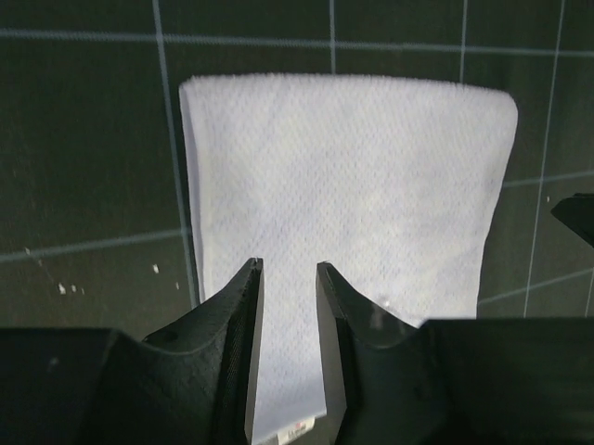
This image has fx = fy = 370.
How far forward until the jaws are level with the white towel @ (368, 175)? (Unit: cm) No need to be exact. That'd be 11 cm.
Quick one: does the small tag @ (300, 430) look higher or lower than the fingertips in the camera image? The small tag @ (300, 430) is lower in the camera image.
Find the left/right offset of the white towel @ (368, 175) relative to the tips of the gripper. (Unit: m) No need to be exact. Roughly 0.05 m to the right.
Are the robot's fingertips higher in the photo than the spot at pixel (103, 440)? Yes.
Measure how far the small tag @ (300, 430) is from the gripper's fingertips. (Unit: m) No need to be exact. Looks like 0.20 m.
